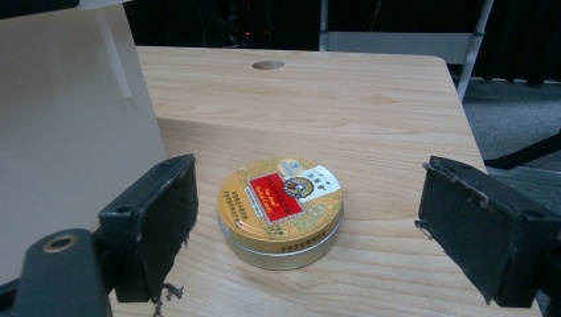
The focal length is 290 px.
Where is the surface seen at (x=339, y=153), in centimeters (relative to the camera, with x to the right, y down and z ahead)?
(4.9, -0.4, 23.7)

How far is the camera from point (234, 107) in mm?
321

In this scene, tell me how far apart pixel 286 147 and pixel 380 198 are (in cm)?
9.2

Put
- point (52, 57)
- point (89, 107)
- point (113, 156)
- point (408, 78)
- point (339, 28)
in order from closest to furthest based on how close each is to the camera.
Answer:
point (52, 57) < point (89, 107) < point (113, 156) < point (408, 78) < point (339, 28)

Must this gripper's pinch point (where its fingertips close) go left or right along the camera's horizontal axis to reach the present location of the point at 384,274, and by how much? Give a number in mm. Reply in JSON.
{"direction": "right", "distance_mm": 44}

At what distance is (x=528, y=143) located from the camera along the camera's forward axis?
1.286 meters

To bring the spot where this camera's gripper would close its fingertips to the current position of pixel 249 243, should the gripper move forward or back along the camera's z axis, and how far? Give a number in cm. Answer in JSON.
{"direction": "forward", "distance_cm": 3.1}

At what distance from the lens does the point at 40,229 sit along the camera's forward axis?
13.8cm

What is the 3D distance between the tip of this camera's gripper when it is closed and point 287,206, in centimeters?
4.7

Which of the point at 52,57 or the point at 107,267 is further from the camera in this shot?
the point at 52,57

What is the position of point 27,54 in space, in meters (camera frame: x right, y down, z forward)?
(-0.105, -0.043, 0.119)

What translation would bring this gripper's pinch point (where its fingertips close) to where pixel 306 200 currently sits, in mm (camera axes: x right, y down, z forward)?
(6, 17, 47)

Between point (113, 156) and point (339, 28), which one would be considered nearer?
point (113, 156)

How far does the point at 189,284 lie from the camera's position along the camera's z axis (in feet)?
0.478

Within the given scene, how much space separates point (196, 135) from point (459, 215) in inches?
9.33

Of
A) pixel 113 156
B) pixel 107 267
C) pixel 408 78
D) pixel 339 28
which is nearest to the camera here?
pixel 107 267

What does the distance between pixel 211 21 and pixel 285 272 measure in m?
1.838

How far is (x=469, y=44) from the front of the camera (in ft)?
4.201

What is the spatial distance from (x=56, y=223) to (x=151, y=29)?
201.0 cm

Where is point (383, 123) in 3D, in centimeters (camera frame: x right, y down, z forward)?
(9.9, -3.3, 27.6)

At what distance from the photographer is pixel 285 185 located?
17.0 cm

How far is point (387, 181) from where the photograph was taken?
20.5 centimetres

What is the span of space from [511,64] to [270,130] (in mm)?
2152

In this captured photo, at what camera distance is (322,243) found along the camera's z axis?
148 millimetres

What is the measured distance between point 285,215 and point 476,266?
0.298 feet

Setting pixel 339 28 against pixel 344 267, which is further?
pixel 339 28

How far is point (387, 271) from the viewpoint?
0.481 feet
